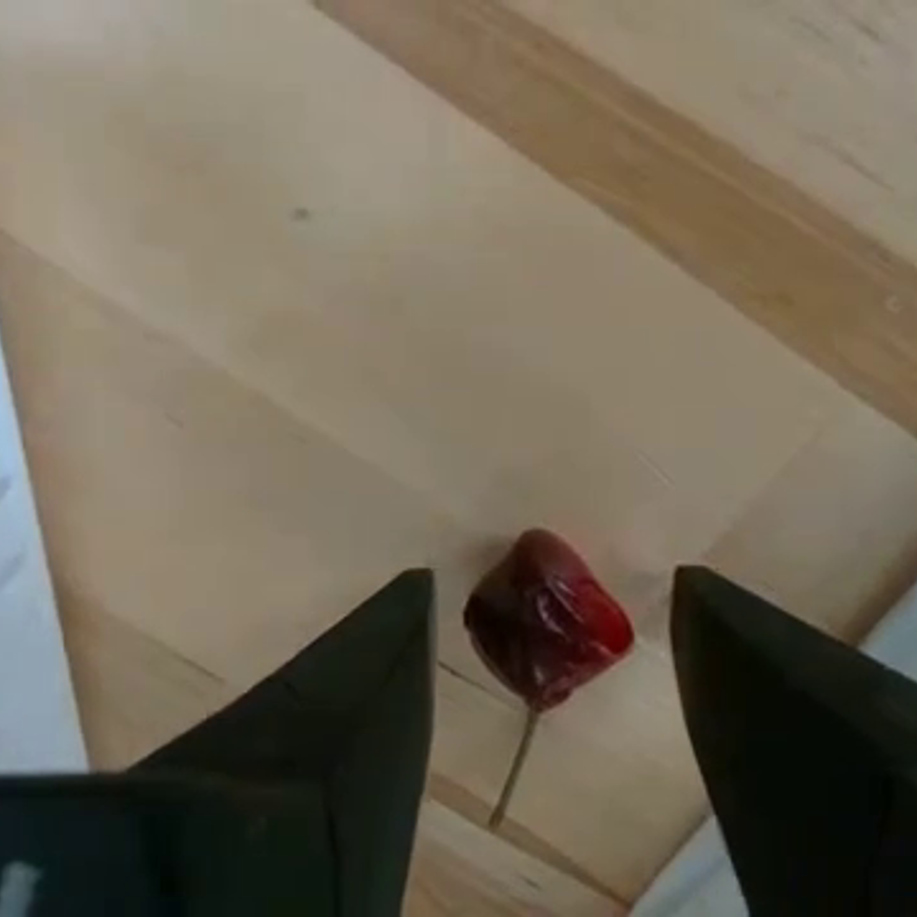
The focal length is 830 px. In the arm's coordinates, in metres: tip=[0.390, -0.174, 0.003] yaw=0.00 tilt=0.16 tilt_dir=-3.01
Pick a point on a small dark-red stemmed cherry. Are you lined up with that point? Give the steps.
Small dark-red stemmed cherry: pixel (546, 622)
Spot straight below the gripper: (567, 599)
Offset right in the image ≈ -0.002 m
Offset up in the image ≈ 0.002 m
Image right, in the arm's axes = (cos(yaw), sin(yaw)) = (cos(0.00), sin(0.00)) = (1.000, 0.000)
Image up, in the arm's axes = (-sin(yaw), cos(yaw)) = (0.000, 1.000)
Move = offset right · image right + offset up · image up = -0.002 · (1.000, 0.000) + 0.002 · (0.000, 1.000) = (-0.002, 0.002) m
New position = tip + move = (0.390, -0.174) + (-0.002, 0.002) = (0.388, -0.172) m
Distance to move = √((-0.002)² + 0.002²) = 0.003 m
Lined up (within 0.02 m)? 0.003 < 0.02, so yes
